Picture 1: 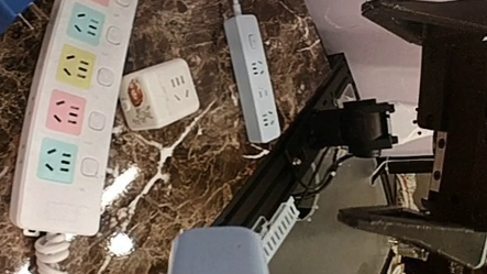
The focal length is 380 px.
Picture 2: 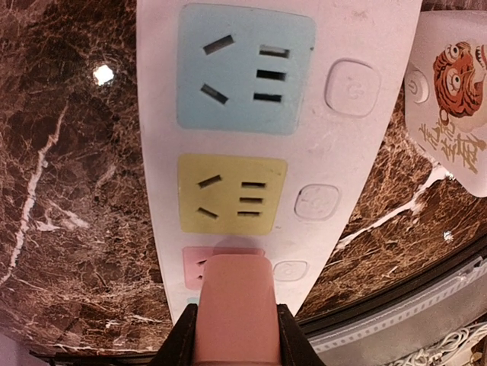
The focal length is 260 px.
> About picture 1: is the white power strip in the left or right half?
Left
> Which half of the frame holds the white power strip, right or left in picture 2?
Right
